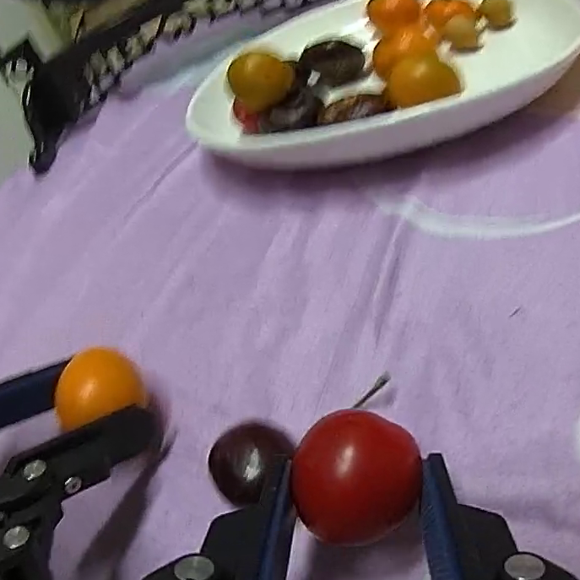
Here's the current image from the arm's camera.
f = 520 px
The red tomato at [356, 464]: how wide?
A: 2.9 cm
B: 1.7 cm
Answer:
A
